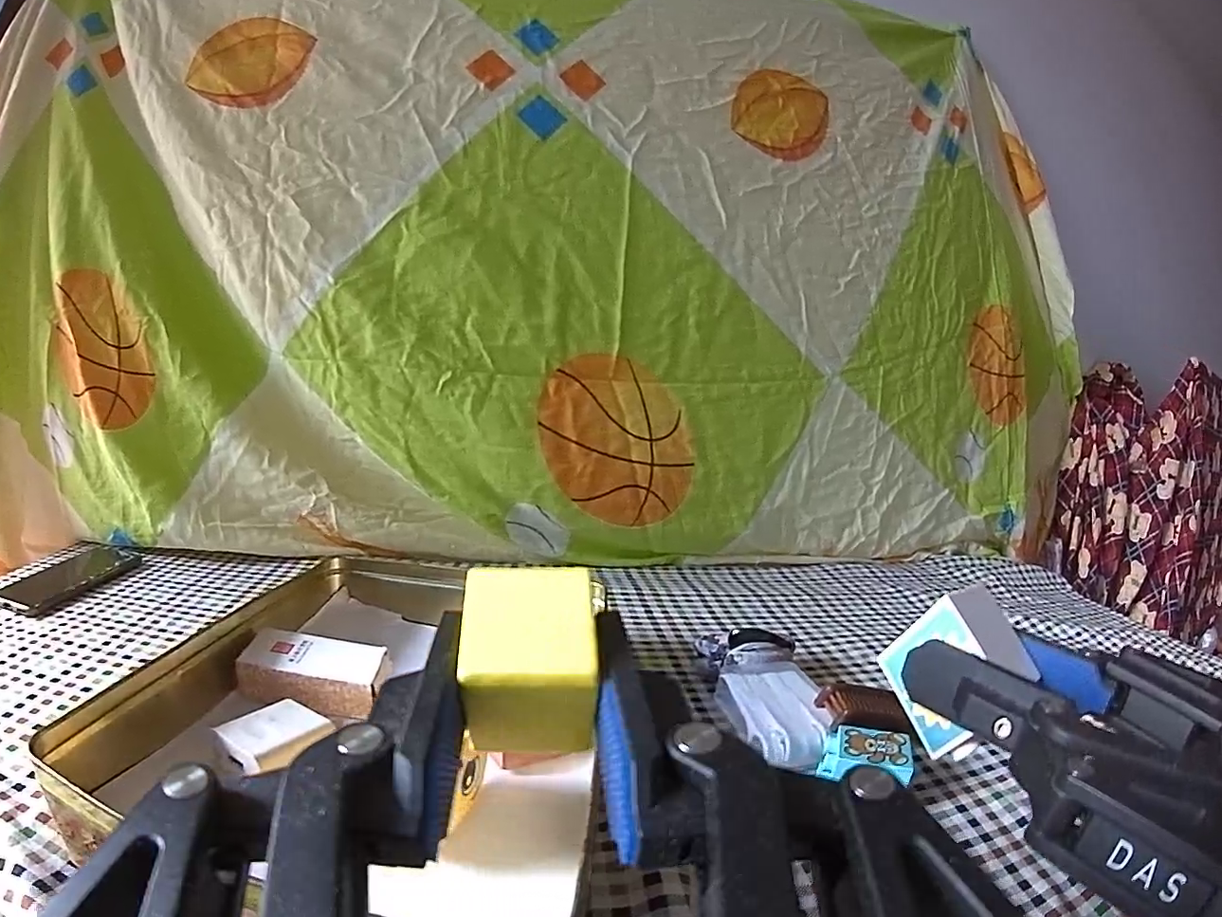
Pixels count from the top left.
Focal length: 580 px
If this image were projected onto a thin screen and watched from behind the screen, would the yellow block at pixel (526,662) appear to the right or left of the dark phone at pixel (36,594)?
left
To make space for a caption beside the yellow block at pixel (526,662), away from the dark phone at pixel (36,594), should the image be padded on the right or left edge?
right
Were both items moved onto the same ray from the camera without changing their distances, which would be the occluded one, the yellow block at pixel (526,662) or the dark phone at pixel (36,594)?
the dark phone
If someone said the yellow block at pixel (526,662) is farther from the camera than the dark phone at pixel (36,594), would they be wrong or right?
wrong
